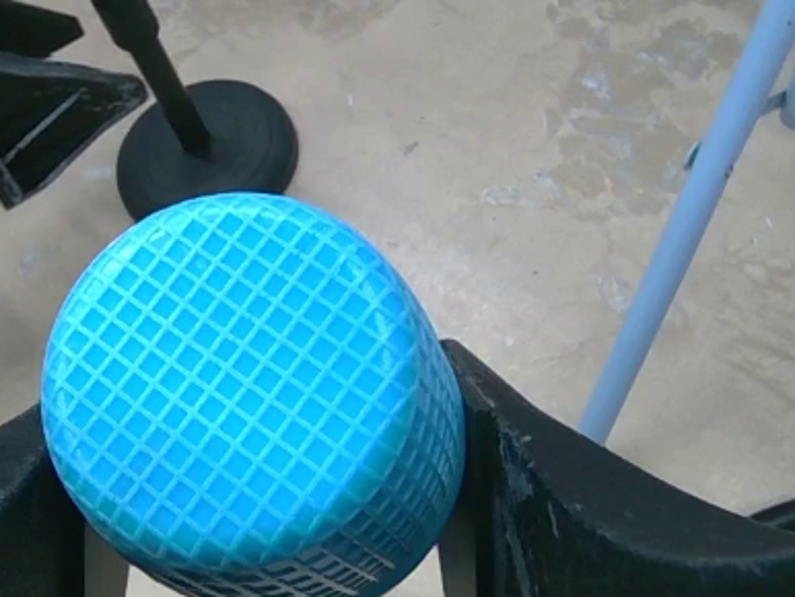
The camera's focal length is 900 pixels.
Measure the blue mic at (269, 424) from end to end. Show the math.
True size ≈ 4.8 cm
Edge pixels: (99, 254), (415, 570)
Size in pixels = √((415 - 99)² + (570 - 254)²) = 447 px
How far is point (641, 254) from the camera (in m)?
0.44
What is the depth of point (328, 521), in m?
0.08
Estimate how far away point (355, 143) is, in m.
0.52
